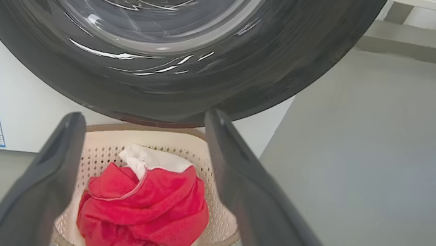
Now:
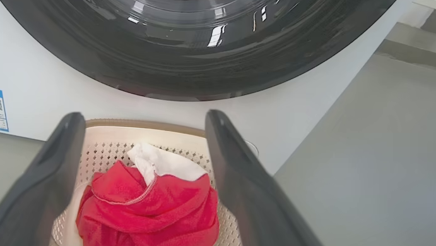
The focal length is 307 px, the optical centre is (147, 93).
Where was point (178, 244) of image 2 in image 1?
[173, 230]
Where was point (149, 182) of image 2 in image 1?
[141, 176]
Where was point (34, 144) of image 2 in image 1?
[28, 157]
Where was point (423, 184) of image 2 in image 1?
[395, 161]
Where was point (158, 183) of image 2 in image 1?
[149, 176]
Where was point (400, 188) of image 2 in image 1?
[375, 167]
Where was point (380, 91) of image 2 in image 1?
[350, 81]
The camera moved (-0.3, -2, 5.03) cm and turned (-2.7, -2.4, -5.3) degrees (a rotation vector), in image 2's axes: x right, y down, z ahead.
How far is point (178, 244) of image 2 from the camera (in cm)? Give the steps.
In image 1: (173, 230)
Lens distortion: small
Without the rotation = (173, 230) rotated by (2.7, 2.4, 5.3) degrees = (173, 216)
Disparity in y = 216 − 244 = -28 px
Pixels from centre = 216 − 93 = 123 px
Depth = (focal length × move down − pixels from centre × move ahead) ÷ disparity = (307 × (-2) − 123 × 5.03) ÷ (-28) = (-614 − 618.69) ÷ (-28) = -1232.69 ÷ (-28) = 44.0 cm
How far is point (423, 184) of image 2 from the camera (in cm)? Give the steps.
In image 1: (395, 161)
Lens distortion: too large to triangulate
Depth by eye ≈ 78.5 cm
